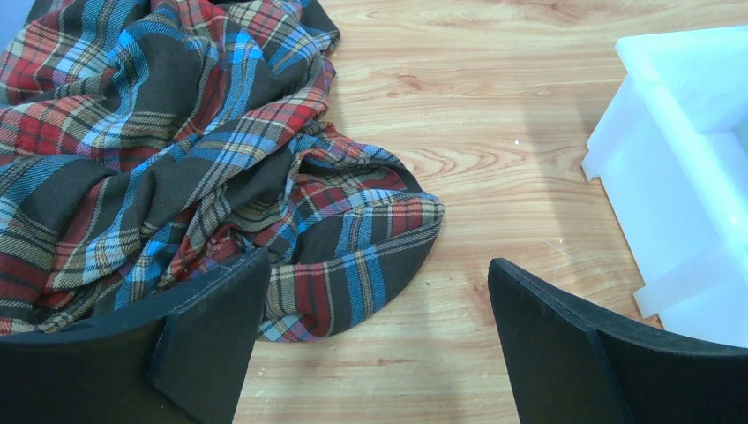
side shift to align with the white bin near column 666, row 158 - 13.7 centimeters to the right
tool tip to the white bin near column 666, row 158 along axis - 5.8 centimeters
